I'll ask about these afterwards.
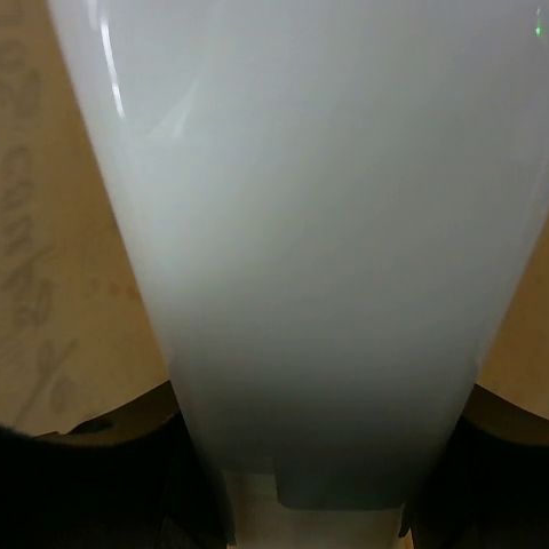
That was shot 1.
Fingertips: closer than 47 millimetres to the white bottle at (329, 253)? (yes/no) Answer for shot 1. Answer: no
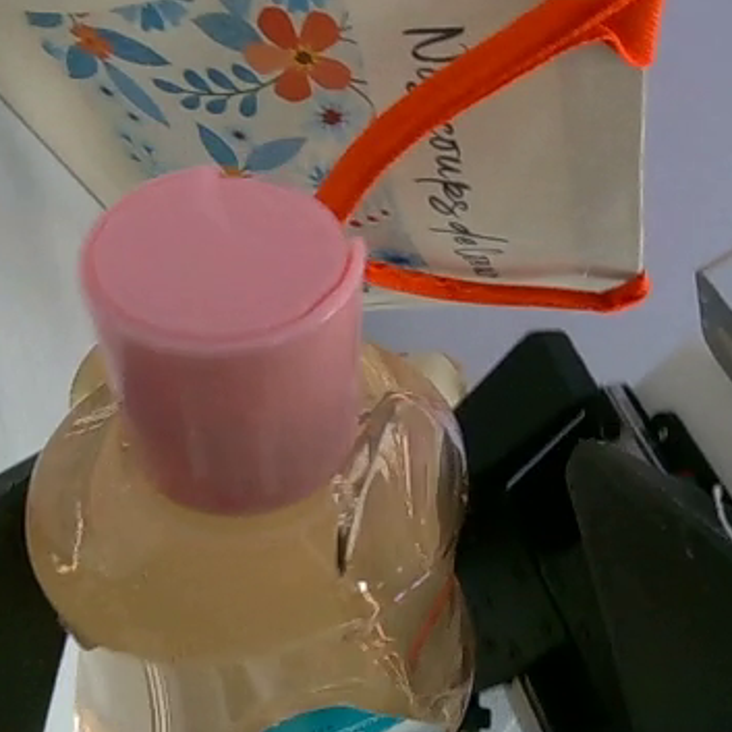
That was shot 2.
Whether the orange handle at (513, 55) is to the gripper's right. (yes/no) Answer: yes
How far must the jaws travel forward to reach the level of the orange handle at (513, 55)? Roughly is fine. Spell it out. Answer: one hundred sixty-three millimetres
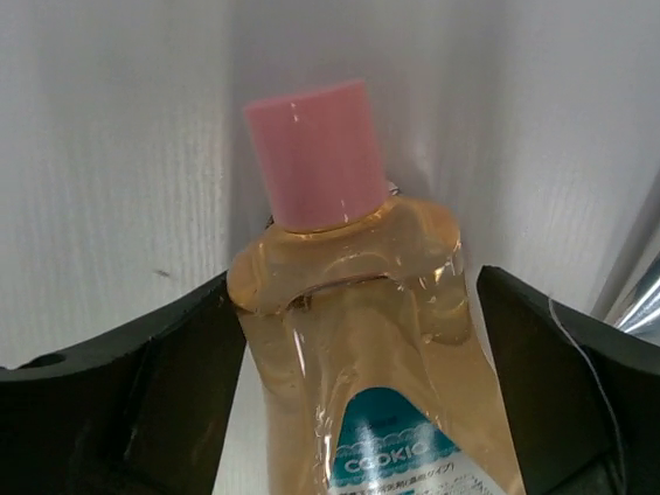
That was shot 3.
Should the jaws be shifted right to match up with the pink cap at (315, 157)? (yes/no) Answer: no
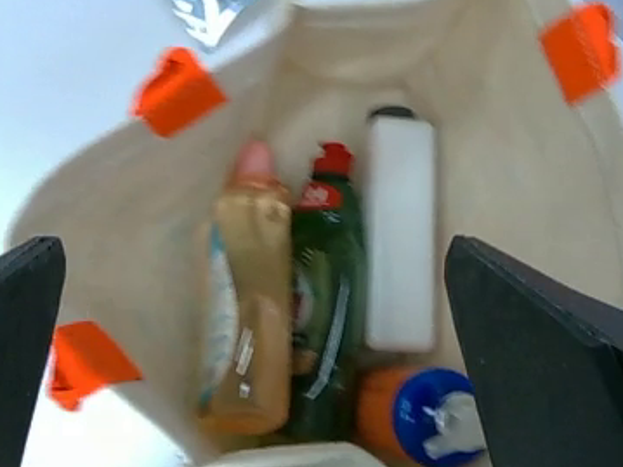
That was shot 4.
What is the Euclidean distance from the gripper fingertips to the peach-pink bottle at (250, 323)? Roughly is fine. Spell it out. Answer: two hundred eighty-two millimetres
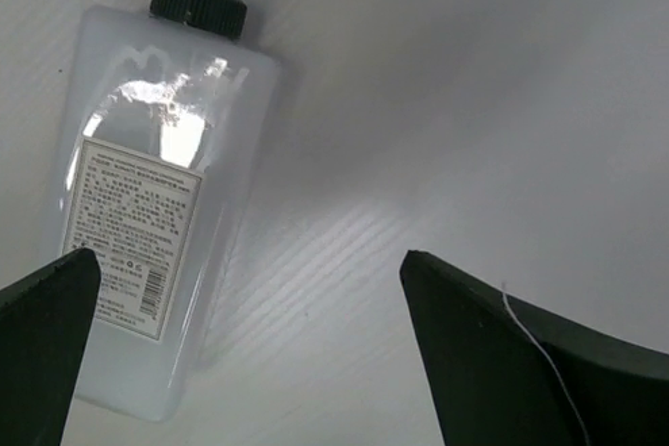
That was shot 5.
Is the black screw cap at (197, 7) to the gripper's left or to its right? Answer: left
